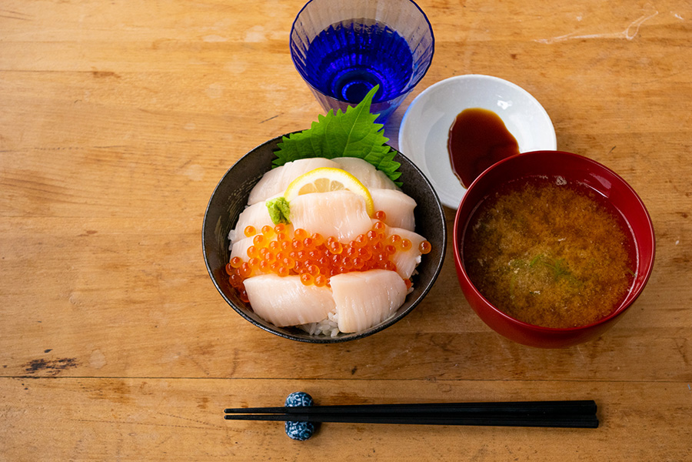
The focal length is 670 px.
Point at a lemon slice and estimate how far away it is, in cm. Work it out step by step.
Pixel: (328, 185)
Edge pixels: (291, 182), (369, 191)
Size in pixels = √((369 − 291)² + (191 − 182)²) = 79 px
Real size ≈ 4.6 cm
Depth = focal length × real size ÷ size in pixels = 670 × 4.6 ÷ 79 = 39.0 cm
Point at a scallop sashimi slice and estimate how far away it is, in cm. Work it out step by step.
Pixel: (287, 299)
Edge pixels: (245, 289), (333, 309)
Size in pixels = √((333 − 245)² + (309 − 289)²) = 90 px
Real size ≈ 5.0 cm
Depth = focal length × real size ÷ size in pixels = 670 × 5.0 ÷ 90 = 37.2 cm
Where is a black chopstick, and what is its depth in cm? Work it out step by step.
Pixel: (436, 413)
Edge pixels: (227, 413), (593, 413)
Size in pixels = 593 − 227 = 366 px
Real size ≈ 21.0 cm
Depth = focal length × real size ÷ size in pixels = 670 × 21.0 ÷ 366 = 38.4 cm
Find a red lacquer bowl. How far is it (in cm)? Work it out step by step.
Pixel: (570, 174)
Edge pixels: (516, 340), (588, 159)
Size in pixels = √((588 − 516)² + (340 − 159)²) = 195 px
Real size ≈ 10.4 cm
Depth = focal length × real size ÷ size in pixels = 670 × 10.4 ÷ 195 = 35.7 cm
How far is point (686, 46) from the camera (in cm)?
47.7
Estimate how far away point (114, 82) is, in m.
0.485
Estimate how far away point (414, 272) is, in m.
0.399
